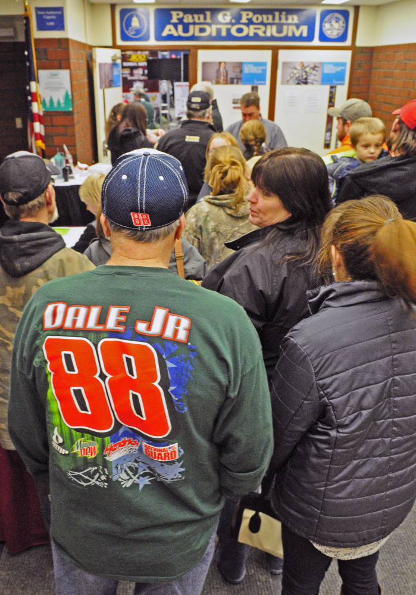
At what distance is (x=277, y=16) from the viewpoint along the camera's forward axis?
6.63 meters

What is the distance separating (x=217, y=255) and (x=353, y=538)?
5.11ft

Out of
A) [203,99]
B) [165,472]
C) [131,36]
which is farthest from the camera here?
[131,36]

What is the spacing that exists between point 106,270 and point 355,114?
330 centimetres

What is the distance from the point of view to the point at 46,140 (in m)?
4.95

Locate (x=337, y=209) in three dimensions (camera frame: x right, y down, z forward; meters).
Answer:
(0.35, -0.24, 1.27)

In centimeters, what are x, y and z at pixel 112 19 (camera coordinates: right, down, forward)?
(-131, -381, 648)

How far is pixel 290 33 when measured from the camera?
673 cm

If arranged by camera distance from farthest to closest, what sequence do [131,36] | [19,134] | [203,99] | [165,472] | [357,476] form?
[131,36], [19,134], [203,99], [357,476], [165,472]

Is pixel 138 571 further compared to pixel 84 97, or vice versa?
pixel 84 97

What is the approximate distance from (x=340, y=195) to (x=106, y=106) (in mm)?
4786

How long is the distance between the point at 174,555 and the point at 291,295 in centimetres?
82

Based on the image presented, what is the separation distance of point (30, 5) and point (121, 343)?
4.78 metres

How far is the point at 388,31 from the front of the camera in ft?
21.5

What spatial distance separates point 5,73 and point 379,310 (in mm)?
5485

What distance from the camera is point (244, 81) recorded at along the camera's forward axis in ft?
22.8

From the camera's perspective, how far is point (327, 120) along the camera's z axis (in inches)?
286

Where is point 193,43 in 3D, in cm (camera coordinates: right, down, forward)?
(-20, -359, 669)

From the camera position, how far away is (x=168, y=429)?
930 mm

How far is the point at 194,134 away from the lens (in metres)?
3.61

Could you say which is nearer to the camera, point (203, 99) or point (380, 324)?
point (380, 324)

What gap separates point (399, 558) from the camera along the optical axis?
1955 mm

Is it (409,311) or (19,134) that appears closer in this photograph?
(409,311)
